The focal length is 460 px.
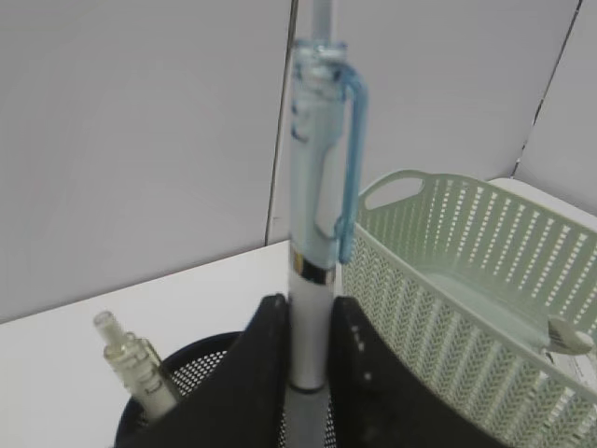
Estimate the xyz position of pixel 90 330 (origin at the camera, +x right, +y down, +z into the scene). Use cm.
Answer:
(-13.5, 8.0, 30.0)

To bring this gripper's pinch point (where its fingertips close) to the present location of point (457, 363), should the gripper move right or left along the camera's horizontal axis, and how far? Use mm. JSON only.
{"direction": "right", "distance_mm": 80}

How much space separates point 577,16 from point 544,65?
0.198 ft

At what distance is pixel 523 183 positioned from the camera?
1.966 ft

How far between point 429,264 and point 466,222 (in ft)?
0.160

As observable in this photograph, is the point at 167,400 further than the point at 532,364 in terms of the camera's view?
No

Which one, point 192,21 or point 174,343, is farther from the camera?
point 174,343

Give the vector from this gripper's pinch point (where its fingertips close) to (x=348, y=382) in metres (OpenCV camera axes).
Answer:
(0.007, -0.003, -0.033)

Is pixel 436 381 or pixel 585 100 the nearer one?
pixel 436 381

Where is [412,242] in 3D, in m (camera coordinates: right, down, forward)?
(0.096, 0.029, 0.384)

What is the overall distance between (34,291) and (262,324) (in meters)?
0.263

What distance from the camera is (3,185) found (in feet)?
0.853

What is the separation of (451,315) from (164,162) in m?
0.205

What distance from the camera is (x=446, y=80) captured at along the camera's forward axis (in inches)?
17.59

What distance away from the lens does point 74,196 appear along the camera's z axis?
11.31 inches

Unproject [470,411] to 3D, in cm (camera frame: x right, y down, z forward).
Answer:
(9.1, 10.7, 24.5)

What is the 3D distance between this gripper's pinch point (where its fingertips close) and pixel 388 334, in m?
0.176

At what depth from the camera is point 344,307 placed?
109mm

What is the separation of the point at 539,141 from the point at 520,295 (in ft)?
1.005

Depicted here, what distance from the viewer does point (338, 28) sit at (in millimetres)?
343

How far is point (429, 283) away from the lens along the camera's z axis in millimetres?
241

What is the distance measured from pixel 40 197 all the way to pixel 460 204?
0.303 metres

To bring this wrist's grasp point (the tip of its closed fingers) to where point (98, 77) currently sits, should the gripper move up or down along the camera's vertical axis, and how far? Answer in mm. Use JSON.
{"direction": "up", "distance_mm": 109}

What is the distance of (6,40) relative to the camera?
0.227m

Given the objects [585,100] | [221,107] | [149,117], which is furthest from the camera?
[585,100]

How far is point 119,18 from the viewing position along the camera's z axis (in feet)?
0.828

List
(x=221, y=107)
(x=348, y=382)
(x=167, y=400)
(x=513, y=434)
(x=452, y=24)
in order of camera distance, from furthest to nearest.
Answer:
1. (x=452, y=24)
2. (x=221, y=107)
3. (x=513, y=434)
4. (x=167, y=400)
5. (x=348, y=382)
